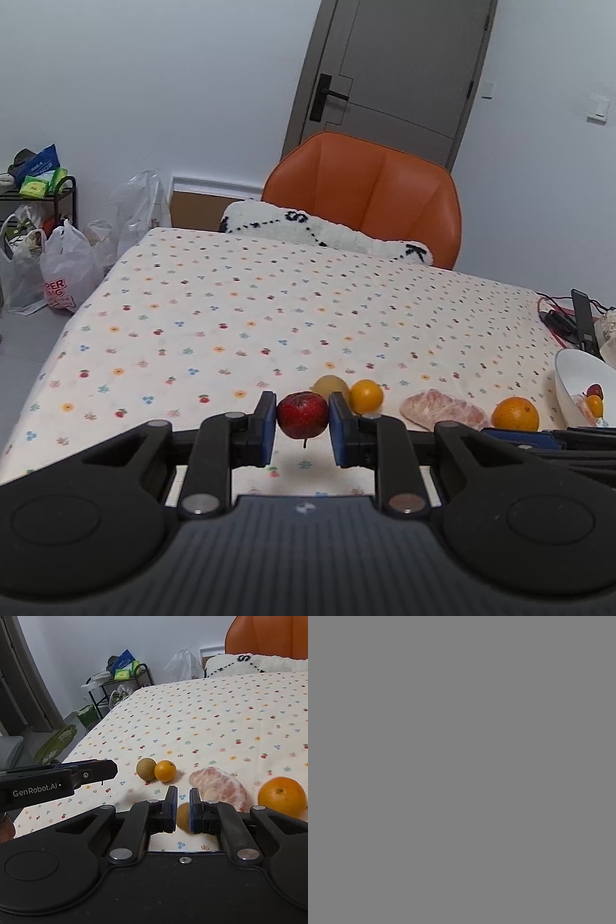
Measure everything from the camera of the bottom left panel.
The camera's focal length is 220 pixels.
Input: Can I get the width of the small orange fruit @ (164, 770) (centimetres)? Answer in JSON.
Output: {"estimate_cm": 2.6}
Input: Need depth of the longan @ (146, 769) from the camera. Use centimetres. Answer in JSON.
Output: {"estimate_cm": 25.1}
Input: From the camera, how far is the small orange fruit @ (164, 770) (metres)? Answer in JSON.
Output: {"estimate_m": 0.240}
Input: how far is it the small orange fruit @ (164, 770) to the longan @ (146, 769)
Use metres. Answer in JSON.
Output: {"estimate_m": 0.024}
